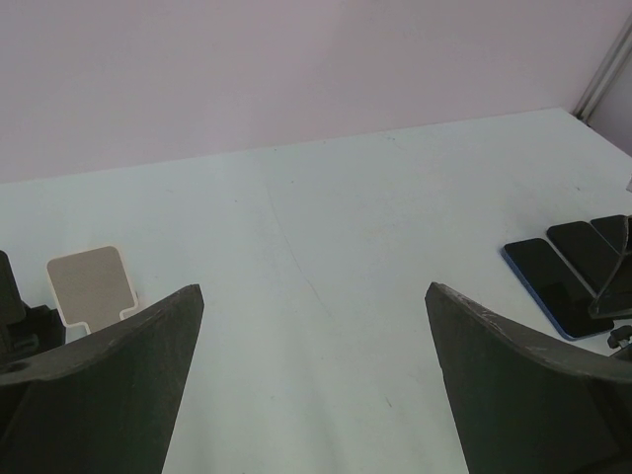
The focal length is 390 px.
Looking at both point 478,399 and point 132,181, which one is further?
point 132,181

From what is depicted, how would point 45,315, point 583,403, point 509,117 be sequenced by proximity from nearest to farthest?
point 583,403
point 45,315
point 509,117

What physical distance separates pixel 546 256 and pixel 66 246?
0.645 metres

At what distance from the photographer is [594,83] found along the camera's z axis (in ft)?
2.575

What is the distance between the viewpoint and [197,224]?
0.540 m

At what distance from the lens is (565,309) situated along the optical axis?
47.1 cm

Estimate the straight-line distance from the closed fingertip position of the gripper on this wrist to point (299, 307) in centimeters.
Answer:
31.8

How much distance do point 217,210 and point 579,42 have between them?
72.3 centimetres

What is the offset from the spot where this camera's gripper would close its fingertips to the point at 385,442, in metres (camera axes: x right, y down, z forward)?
(0.065, 0.176, 0.216)

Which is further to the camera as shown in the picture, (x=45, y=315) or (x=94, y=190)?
(x=94, y=190)

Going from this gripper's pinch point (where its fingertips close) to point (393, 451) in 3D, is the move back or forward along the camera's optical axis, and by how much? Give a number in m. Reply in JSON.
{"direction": "forward", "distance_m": 0.211}

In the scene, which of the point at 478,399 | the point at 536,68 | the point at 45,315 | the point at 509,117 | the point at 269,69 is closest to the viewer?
the point at 478,399

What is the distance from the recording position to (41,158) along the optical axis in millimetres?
560

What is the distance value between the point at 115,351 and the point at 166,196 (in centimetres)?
52.8

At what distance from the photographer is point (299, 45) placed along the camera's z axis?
558 mm

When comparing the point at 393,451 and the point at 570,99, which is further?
the point at 570,99

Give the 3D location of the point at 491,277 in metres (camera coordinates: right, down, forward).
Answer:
(0.226, 0.050, 0.504)

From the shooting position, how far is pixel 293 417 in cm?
37.7

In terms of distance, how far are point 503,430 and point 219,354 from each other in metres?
0.368

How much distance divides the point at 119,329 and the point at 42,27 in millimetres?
524

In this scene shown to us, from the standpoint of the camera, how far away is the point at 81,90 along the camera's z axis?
511 mm

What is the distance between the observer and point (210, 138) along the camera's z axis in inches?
24.40

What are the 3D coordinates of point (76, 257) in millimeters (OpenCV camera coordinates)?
(-219, 15, 345)

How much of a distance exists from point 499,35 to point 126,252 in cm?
67.8

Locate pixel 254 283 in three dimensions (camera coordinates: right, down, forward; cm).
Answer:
(-8.1, 5.4, 47.9)

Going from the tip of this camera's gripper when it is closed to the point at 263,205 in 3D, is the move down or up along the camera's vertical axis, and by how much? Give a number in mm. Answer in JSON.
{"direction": "up", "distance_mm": 68}

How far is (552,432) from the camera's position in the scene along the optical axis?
71mm
